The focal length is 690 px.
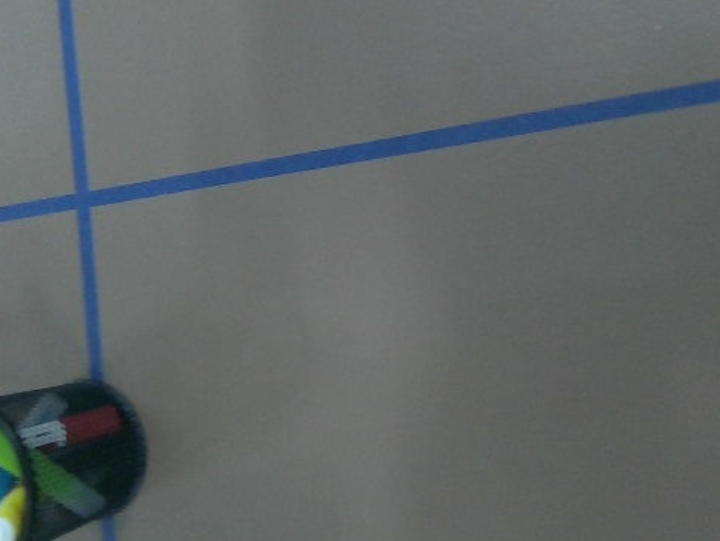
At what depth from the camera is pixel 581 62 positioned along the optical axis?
33.9 cm

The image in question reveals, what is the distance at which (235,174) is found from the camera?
1.284 feet

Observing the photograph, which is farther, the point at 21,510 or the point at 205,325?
the point at 205,325

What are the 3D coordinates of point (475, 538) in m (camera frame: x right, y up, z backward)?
(0.056, -0.130, -0.344)

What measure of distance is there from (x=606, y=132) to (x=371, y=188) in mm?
119

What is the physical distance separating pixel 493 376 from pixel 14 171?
1.076 feet

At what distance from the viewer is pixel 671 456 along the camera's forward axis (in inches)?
12.58

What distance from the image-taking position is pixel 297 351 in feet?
1.232

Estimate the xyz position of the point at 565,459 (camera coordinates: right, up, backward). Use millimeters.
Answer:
(96, -89, -333)

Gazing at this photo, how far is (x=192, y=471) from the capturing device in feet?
1.282

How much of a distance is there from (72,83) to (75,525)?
0.867 ft

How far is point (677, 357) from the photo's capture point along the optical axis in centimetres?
32.1

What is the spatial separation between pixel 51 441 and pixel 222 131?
191 millimetres

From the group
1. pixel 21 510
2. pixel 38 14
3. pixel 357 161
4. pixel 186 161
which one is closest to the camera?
pixel 21 510

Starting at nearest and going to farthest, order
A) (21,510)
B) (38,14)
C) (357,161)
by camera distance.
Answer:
(21,510) → (357,161) → (38,14)

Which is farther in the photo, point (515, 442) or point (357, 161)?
point (357, 161)

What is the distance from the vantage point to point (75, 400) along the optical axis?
0.380 metres

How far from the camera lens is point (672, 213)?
32.4 centimetres

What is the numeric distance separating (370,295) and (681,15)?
200 mm

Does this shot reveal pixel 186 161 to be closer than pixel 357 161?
No

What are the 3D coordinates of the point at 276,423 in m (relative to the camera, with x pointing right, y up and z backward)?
(-0.046, -0.083, -0.377)

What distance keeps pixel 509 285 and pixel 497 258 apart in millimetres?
15

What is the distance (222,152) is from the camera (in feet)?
1.296
